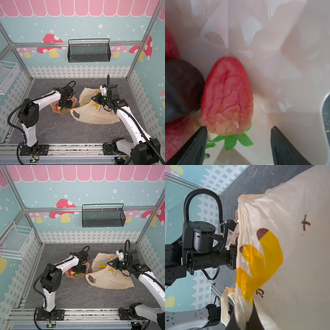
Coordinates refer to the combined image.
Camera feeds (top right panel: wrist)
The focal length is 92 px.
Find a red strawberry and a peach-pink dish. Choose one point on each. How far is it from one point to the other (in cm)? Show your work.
Red strawberry: pixel (226, 97), depth ~ 8.2 cm
Peach-pink dish: pixel (296, 68), depth ~ 7.7 cm
Offset in the image plane ~ 6.3 cm
Depth offset = 8.2 - 7.7 = 0.5 cm
Straight-line distance = sqrt(offset in the image plane**2 + depth offset**2) = sqrt(6.3**2 + 0.5**2) = 6.3 cm
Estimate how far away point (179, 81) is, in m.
0.08
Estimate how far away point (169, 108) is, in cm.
7.5
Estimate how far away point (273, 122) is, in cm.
10.4
